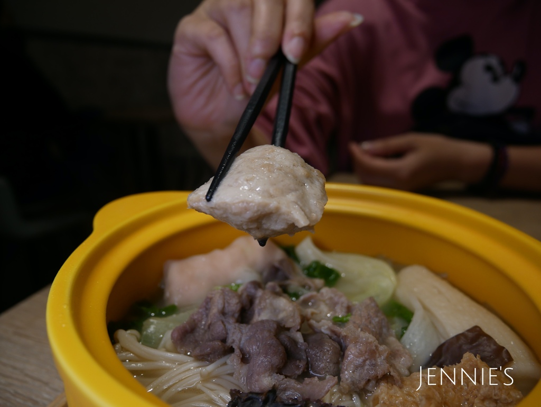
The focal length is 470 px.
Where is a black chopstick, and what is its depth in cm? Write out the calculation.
Position in the image: (253, 114)
Edges: (207, 201), (288, 62)
Span in pixels = √((288 - 207)² + (201 - 62)²) = 161 px
True span ≈ 7.3 cm
Distance = focal length × true span / span in pixels = 470 × 7.3 / 161 = 21.3 cm
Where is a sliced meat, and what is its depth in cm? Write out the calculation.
Position in the image: (208, 326)
Edges: (188, 353), (234, 292)
Span in pixels = √((234 - 188)² + (353 - 292)²) = 76 px
True span ≈ 3.7 cm
Distance = focal length × true span / span in pixels = 470 × 3.7 / 76 = 22.9 cm
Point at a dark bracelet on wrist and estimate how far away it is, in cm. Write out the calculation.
Position in the image: (495, 168)
Edges: (486, 192), (503, 144)
Span in pixels = √((503 - 486)² + (192 - 144)²) = 51 px
True span ≈ 4.6 cm
Distance = focal length × true span / span in pixels = 470 × 4.6 / 51 = 42.4 cm
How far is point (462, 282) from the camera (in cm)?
25.5
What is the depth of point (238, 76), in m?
0.300
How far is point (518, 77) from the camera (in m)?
0.463
